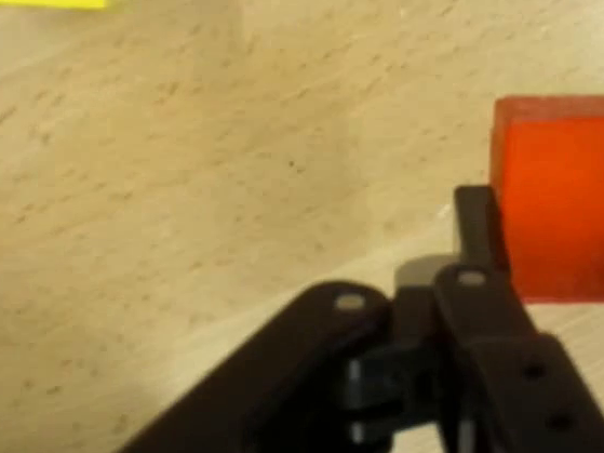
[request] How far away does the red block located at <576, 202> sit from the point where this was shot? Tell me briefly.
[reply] Close to 0.145 m.
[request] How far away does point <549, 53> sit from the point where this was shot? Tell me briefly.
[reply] Close to 0.226 m.
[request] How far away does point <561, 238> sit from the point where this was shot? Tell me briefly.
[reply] Close to 0.147 m.
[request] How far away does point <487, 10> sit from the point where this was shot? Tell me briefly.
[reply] Close to 0.222 m.
